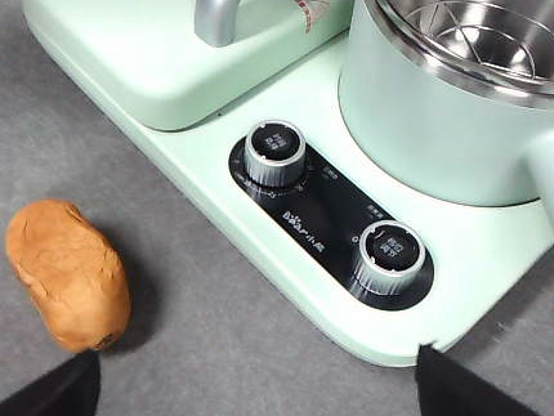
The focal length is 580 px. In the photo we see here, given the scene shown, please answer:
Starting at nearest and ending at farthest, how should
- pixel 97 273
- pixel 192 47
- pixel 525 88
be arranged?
pixel 525 88 → pixel 97 273 → pixel 192 47

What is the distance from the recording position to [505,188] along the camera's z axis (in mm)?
311

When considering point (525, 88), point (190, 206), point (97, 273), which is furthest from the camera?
point (190, 206)

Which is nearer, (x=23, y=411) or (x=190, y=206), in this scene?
(x=23, y=411)

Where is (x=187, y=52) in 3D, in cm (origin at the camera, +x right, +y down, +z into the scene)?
(-5.1, -8.8, 32.9)

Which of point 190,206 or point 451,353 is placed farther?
point 190,206

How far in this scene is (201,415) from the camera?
0.308m

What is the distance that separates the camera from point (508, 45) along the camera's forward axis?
1.148ft

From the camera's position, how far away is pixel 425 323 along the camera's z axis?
0.288m

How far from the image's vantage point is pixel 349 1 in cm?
37.6

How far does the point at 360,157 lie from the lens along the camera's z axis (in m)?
0.343

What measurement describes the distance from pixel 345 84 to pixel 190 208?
0.126 metres

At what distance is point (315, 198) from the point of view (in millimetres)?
322

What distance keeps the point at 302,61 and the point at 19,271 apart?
213mm

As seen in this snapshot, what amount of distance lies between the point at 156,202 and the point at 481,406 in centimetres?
30.9

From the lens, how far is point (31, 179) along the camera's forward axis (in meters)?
0.383

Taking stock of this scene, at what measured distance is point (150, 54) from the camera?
1.075ft

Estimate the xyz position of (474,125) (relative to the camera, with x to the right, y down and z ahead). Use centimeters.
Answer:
(9.2, -3.8, 27.7)

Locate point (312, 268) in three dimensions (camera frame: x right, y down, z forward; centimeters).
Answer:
(1.8, 3.1, 30.0)

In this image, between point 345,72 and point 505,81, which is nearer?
point 505,81

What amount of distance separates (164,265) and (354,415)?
142 millimetres

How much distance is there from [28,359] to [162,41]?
0.194 meters
